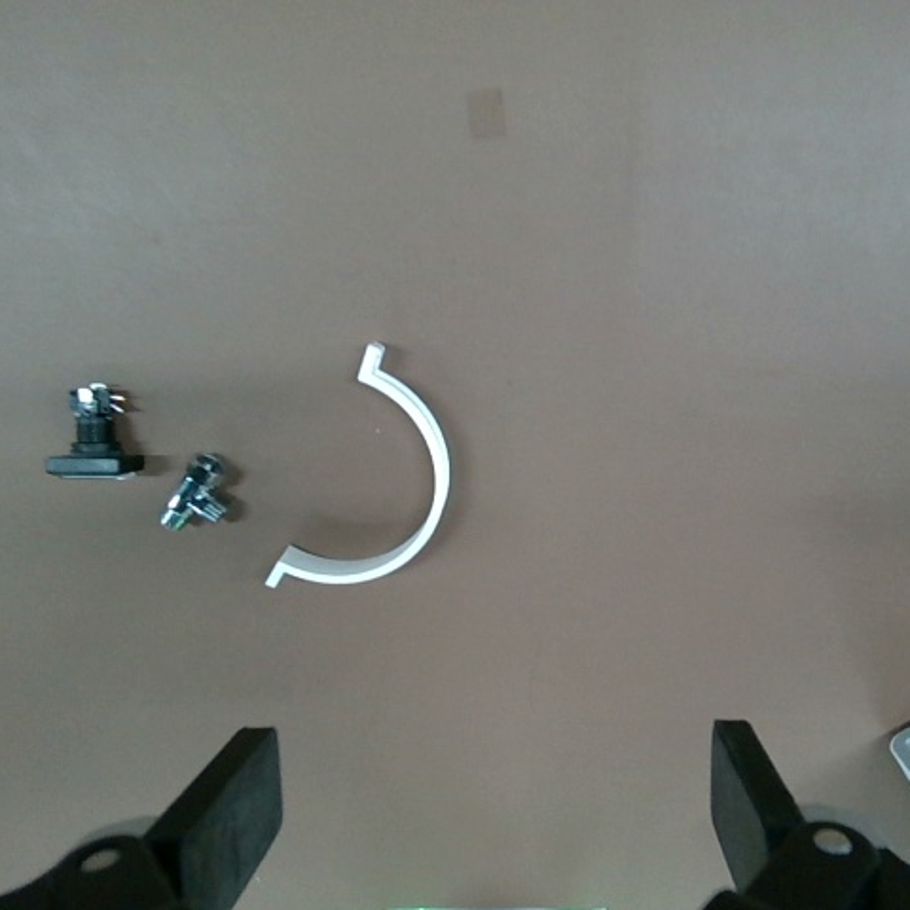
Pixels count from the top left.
> Quick sanity check: is the white curved strip closer than 25 centimetres to the end effector tips?
Options: No | Yes
No
